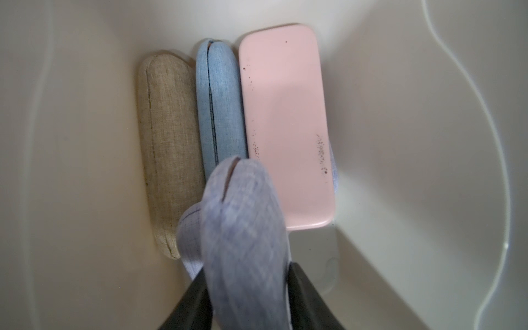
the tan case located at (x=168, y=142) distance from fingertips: 10 centimetres.
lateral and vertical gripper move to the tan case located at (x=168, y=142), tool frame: The alignment correction needed for the tan case located at (x=168, y=142) in the tool frame is 6 centimetres left and 4 centimetres up.
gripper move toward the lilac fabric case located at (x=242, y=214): 1 centimetre left, then 4 centimetres up, then 0 centimetres back.
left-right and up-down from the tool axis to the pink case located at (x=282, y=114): 2 centimetres right, then 5 centimetres up.
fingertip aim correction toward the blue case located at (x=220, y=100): 3 centimetres left, then 7 centimetres up.
